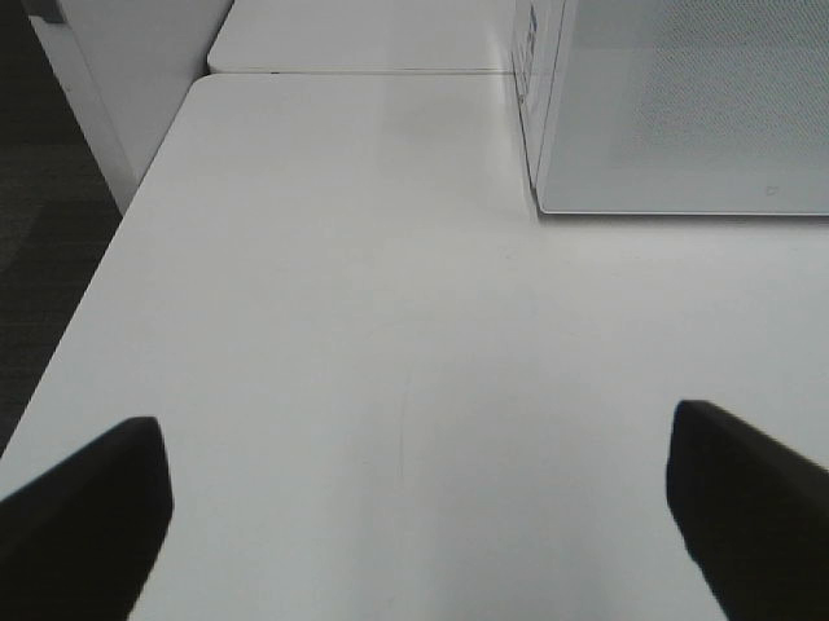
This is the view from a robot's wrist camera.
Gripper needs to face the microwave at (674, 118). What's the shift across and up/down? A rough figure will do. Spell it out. right nineteen centimetres, up two centimetres
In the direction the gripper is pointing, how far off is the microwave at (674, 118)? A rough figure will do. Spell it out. thirty-six centimetres
